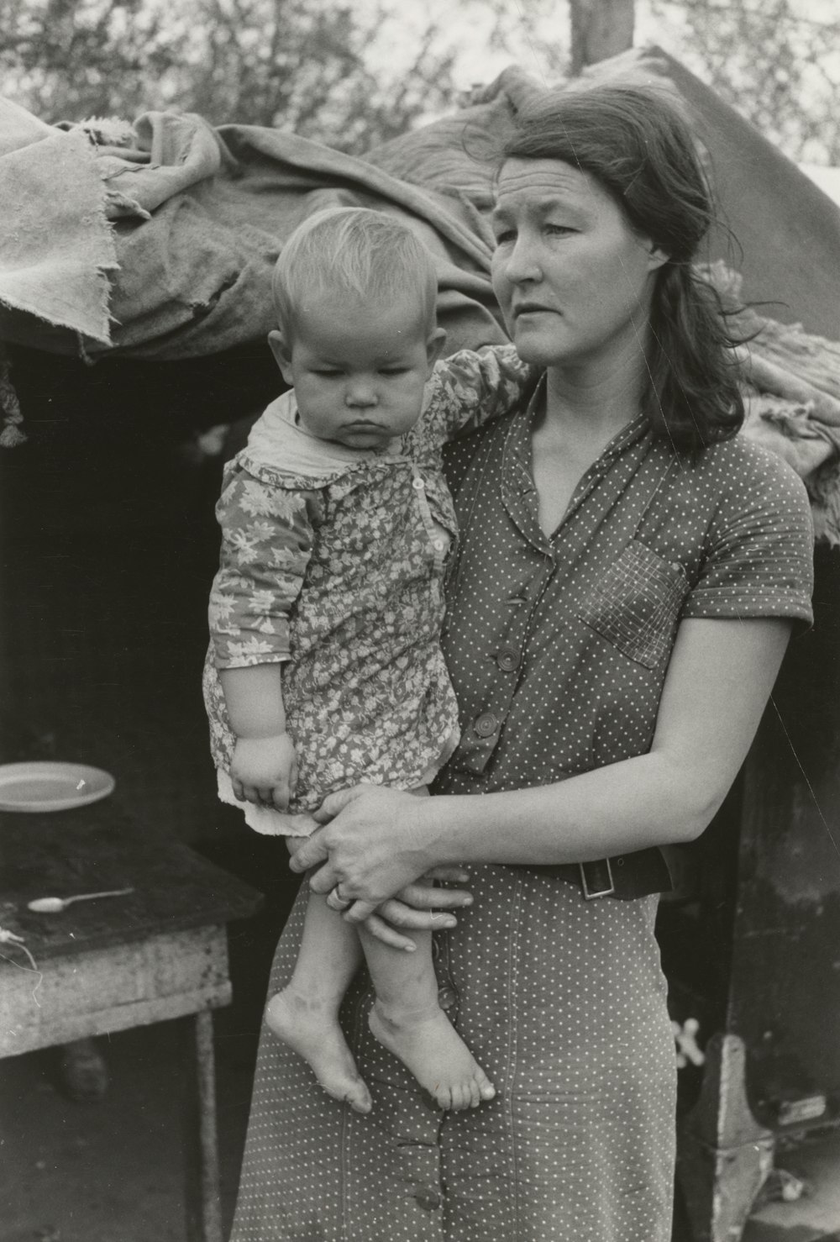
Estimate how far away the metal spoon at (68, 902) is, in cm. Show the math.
Edge pixels: (27, 906), (130, 894)
Real size parallel to the image plane ≈ 24.0 cm
Size in the image = √((130 − 27)² + (906 − 894)²) = 104 px
Focal length ≈ 1180 px
Depth = focal length × real size ÷ size in the image = 1180 × 24.0 ÷ 104 = 272.3 cm
